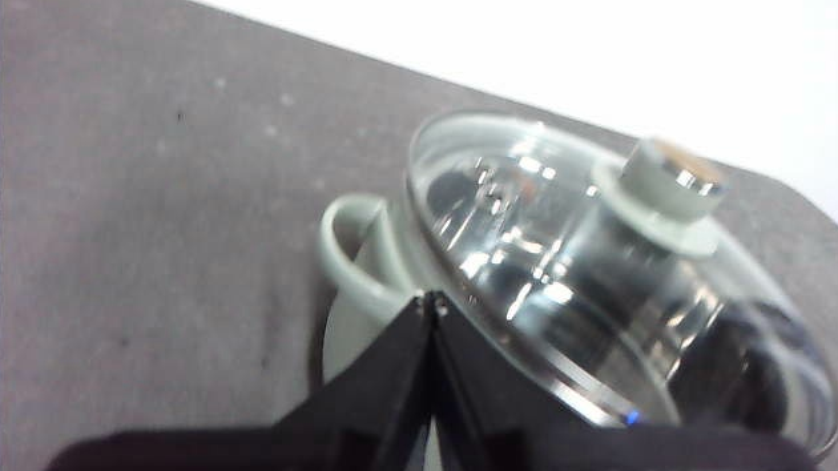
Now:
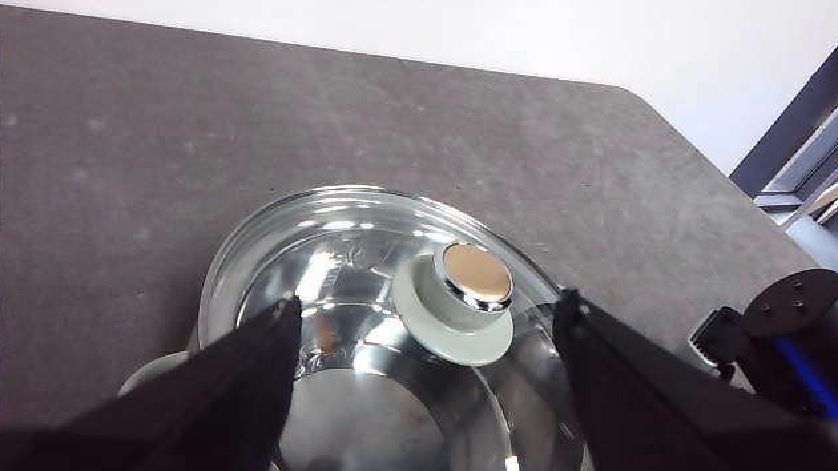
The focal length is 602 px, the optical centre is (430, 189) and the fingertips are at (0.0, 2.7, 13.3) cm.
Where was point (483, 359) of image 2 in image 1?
[693, 250]
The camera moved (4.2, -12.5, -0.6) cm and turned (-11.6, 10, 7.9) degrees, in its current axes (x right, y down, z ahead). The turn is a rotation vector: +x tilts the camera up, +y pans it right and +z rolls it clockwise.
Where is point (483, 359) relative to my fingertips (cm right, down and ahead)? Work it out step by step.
Same point in image 1: (693, 250)
Lens distortion: small
With the camera's turn undone = (693, 250) rotated by (11.6, -10, -7.9) degrees = (574, 100)
Shift in y = 100 - 359 = -259 px
Pixels from centre = 100 - 189 = -89 px
Depth = (focal length × move down - pixels from centre × move ahead) / shift = (602 × (-12.5) - (-89) × (-0.6)) / (-259) = (-7525 - 53.4) / (-259) = -7578.4 / (-259) = 29.3 cm
Right of the camera = (x - centre x) × depth / focal length = (483 - 430) × 29.3 / 602 = 2.6 cm
Down from the camera = (y - centre y) × depth / focal length = (359 - 189) × 29.3 / 602 = 8.3 cm
Offset = (right, down, depth) - fingertips = (2.6, 8.3, 29.3) - (0.0, 2.7, 13.3) = (2.6, 5.6, 16.0) cm
Between the fingers? no
